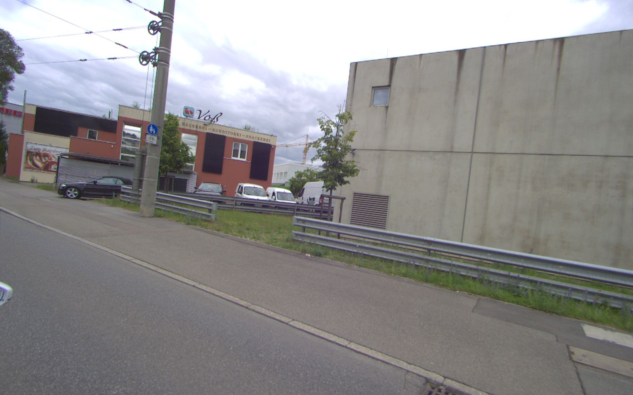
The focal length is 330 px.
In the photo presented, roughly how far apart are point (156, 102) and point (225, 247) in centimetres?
740

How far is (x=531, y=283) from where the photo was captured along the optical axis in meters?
6.49

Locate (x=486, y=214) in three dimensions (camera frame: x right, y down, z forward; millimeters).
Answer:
(5858, 281, 11285)

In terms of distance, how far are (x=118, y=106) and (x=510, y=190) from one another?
93.9 ft

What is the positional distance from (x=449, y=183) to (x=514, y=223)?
246cm

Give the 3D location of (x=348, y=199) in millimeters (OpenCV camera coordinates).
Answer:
(1315, -258, 13961)

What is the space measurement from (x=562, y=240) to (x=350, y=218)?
7.31 metres

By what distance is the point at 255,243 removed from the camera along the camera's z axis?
32.0ft

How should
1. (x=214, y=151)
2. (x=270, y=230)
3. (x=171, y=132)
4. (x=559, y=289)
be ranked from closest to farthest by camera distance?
(x=559, y=289) < (x=270, y=230) < (x=171, y=132) < (x=214, y=151)

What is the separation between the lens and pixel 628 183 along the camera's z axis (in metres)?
9.47

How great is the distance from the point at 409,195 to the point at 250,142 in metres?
21.7

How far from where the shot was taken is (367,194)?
13570mm

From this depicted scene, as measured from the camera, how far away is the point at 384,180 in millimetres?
13188

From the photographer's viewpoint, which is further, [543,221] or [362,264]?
[543,221]

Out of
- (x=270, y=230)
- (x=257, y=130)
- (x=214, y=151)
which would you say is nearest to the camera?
(x=270, y=230)

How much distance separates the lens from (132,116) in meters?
27.2

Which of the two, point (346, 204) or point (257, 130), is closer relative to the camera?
point (346, 204)

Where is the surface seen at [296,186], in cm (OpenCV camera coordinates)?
(-236, -208, 3561)

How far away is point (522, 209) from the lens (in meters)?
10.8

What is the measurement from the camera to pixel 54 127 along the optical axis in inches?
1263

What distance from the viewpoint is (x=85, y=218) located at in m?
10.9

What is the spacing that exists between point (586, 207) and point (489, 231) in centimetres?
274

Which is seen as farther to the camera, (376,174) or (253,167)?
(253,167)
